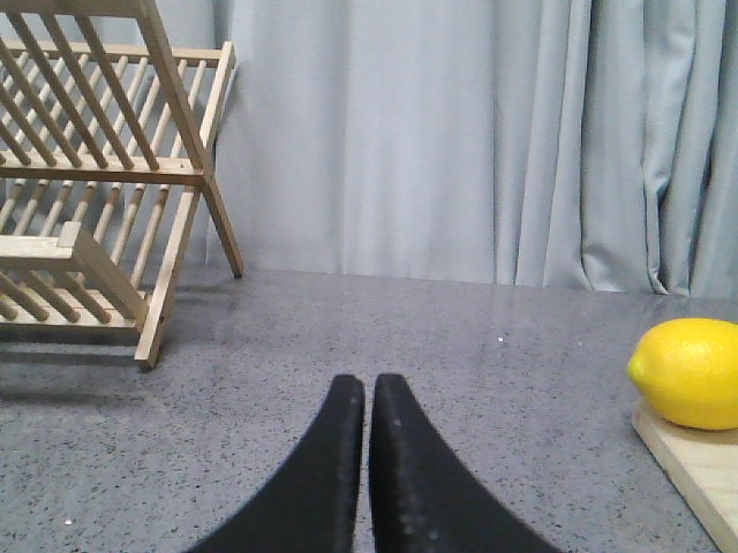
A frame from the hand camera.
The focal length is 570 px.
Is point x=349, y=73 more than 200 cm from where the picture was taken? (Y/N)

N

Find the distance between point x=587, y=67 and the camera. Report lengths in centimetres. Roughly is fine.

approx. 65 cm

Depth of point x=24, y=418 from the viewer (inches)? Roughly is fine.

approx. 14 in

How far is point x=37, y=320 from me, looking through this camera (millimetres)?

approx. 427 mm

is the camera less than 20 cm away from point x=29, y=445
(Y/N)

N

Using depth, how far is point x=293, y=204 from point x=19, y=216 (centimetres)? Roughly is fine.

approx. 30 cm

